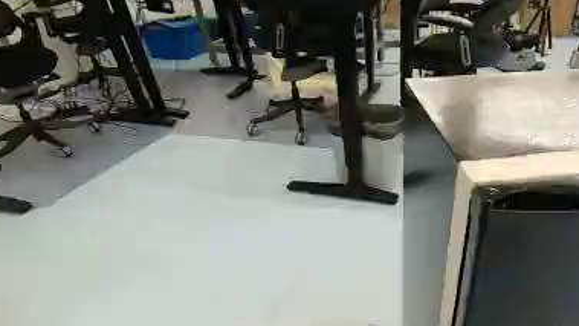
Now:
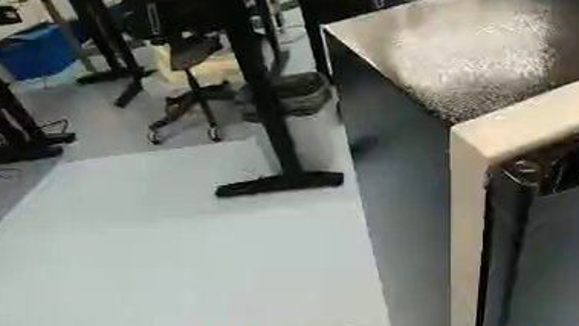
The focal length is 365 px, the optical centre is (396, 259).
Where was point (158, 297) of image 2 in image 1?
[219, 257]
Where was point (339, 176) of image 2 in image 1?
[394, 197]
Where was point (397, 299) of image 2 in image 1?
[411, 299]
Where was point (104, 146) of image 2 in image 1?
[209, 127]
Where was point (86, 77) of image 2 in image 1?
[210, 68]
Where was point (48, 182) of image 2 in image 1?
[157, 146]
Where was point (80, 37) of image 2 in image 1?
[214, 35]
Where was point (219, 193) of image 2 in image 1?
[289, 187]
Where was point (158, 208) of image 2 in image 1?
[238, 187]
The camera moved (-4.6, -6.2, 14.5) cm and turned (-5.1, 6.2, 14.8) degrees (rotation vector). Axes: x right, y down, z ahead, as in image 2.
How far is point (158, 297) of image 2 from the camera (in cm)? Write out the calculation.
Same point in image 1: (219, 257)
Lens distortion: small
With the camera's turn undone = (219, 257) rotated by (5.1, -6.2, -14.8) degrees = (169, 277)
Shift in y = 277 - 297 = -20 px
Pixels from centre = 277 - 259 = 18 px
Depth = (focal length × move down - pixels from centre × move ahead) / shift = (365 × (-6.2) - 18 × 14.5) / (-20) = (-2263 - 261) / (-20) = -2524 / (-20) = 126.2 cm
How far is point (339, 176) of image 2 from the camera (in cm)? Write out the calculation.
Same point in image 1: (394, 197)
Lens distortion: small
With the camera's turn undone = (394, 197) rotated by (5.1, -6.2, -14.8) degrees = (334, 170)
Shift in y = 170 - 176 = -6 px, too small to triangulate
Depth by eye ≈ 152.6 cm
